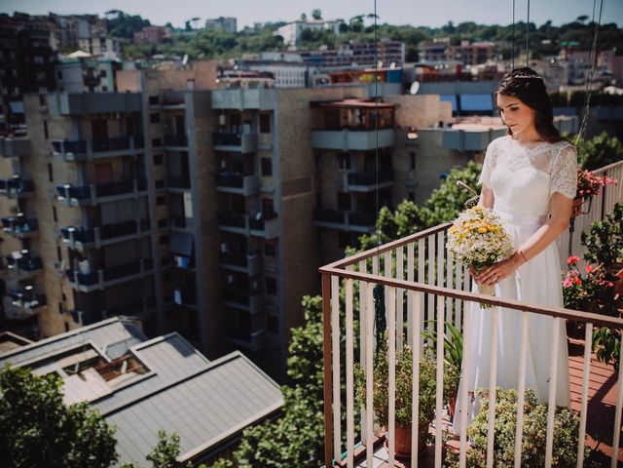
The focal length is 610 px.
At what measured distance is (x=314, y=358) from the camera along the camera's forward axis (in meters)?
16.4

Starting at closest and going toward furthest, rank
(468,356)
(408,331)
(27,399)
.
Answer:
(468,356) < (408,331) < (27,399)

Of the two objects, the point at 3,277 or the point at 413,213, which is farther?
the point at 3,277

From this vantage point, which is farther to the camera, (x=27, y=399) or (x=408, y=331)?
(x=27, y=399)

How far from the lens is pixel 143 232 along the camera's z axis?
30062mm

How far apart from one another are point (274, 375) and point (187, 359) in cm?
984

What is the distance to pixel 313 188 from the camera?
2923 cm

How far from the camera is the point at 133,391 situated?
1766 cm

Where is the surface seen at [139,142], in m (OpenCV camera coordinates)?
(-8.21, -4.35, 29.34)

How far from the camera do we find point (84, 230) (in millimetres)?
27781

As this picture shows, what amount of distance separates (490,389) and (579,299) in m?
2.85

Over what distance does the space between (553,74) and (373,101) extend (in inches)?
1281

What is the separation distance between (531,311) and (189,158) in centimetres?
2674

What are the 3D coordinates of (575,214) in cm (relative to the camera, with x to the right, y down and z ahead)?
(214, -16, 497)

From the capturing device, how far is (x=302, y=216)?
28906 millimetres

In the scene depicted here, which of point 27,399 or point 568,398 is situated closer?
point 568,398

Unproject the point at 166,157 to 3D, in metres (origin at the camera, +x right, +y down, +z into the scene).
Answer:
(-7.13, -3.77, 30.30)

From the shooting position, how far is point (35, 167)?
99.5 ft

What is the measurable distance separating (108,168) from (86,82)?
25874mm

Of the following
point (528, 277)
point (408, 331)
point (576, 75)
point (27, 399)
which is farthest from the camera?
point (576, 75)

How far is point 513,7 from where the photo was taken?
5.46 metres

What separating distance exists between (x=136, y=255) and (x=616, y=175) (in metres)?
26.0

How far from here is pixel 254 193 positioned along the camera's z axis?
2814 centimetres
